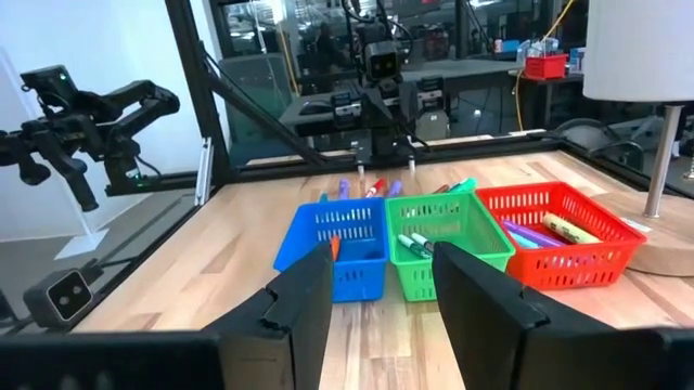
what is distance of the point at 508,194 to the camera
[A] 441 millimetres
[B] 217 millimetres
[A] 441 millimetres
Which is nearest the camera out of the point at 478,264 and the point at 151,304?
[A] the point at 478,264
[B] the point at 151,304
[A] the point at 478,264
Next: the point at 500,337 or the point at 246,38, which is closer to the camera?
[A] the point at 500,337
[B] the point at 246,38
[A] the point at 500,337
The point at 164,106 is how far from the point at 478,264?
[A] 908 millimetres
[B] 467 millimetres
[A] 908 millimetres
Please report the distance between the lens and the point at 164,106.
[A] 483 millimetres
[B] 828 millimetres
[B] 828 millimetres
Looking at this photo, what's the depth of the point at 100,65?
[A] 2428 millimetres
[B] 7912 millimetres
[C] 4383 millimetres
[D] 1345 millimetres
[A] 2428 millimetres
how far apart the point at 100,65 and the point at 508,194
[A] 1534 millimetres
[B] 2920 millimetres
[B] 2920 millimetres
What's the length of the vector from the point at 500,337 to the point at 246,38?
[A] 3433 millimetres
[B] 6329 millimetres
[C] 11668 millimetres
[D] 1863 millimetres
[A] 3433 millimetres
